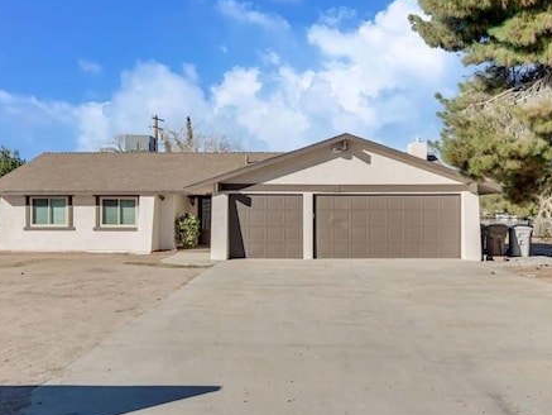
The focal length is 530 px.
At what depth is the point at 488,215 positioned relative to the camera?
33.8 metres

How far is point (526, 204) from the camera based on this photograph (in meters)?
16.6

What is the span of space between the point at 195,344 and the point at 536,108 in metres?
9.72

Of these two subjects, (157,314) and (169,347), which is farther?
(157,314)

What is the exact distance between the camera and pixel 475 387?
540cm

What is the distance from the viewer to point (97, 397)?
194 inches

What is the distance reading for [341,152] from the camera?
18.2m

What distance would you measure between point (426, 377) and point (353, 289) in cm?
596

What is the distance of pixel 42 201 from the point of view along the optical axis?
825 inches

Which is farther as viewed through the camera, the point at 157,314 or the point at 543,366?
the point at 157,314

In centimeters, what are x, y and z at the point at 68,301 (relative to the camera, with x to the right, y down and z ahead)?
(-390, 177, 995)

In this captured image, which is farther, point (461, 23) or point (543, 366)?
point (461, 23)

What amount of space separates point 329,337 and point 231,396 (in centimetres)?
256

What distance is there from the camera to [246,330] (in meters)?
7.63

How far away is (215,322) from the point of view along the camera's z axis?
26.8ft

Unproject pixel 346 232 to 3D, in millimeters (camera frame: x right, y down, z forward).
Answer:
(2390, 830, 18287)

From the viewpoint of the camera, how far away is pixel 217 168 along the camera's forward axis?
2352 centimetres

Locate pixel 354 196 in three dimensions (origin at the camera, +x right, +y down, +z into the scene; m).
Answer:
(2.65, -0.37, 18.28)

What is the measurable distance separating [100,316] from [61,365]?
2686 mm

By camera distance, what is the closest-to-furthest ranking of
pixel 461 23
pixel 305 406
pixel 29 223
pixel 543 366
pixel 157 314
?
pixel 305 406, pixel 543 366, pixel 157 314, pixel 461 23, pixel 29 223

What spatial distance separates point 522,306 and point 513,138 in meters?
5.05

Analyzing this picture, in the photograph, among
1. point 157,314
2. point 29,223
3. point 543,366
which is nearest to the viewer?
point 543,366

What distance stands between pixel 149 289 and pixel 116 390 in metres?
6.45
